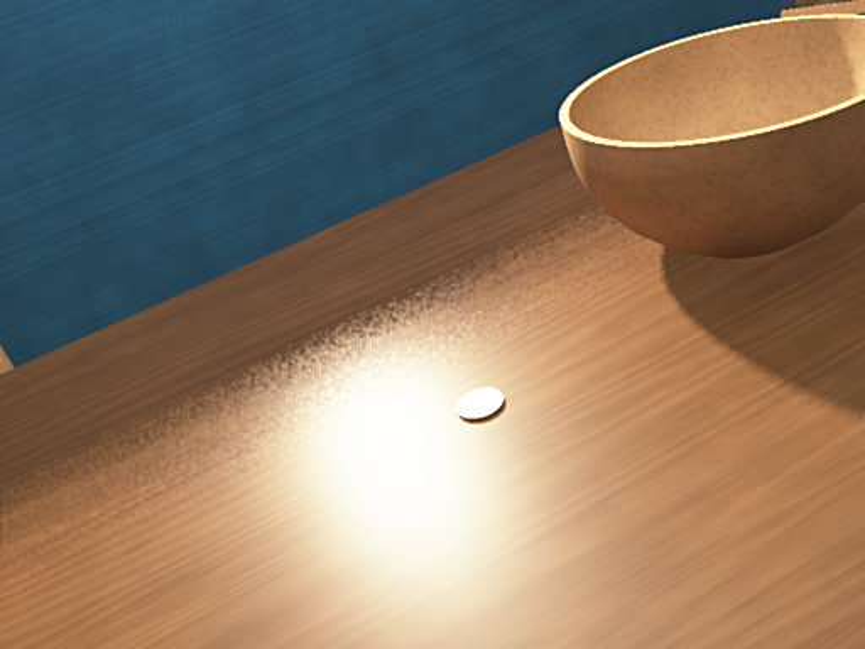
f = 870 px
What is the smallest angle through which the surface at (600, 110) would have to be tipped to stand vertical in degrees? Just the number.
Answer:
6
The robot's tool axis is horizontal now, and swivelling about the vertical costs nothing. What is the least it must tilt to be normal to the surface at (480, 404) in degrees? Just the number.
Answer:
90
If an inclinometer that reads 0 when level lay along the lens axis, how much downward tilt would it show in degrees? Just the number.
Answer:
28
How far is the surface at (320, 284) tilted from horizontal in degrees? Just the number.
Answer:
0
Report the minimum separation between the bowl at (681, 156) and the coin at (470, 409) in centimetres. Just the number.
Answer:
10.6
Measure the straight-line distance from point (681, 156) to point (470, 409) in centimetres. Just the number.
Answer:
14.4
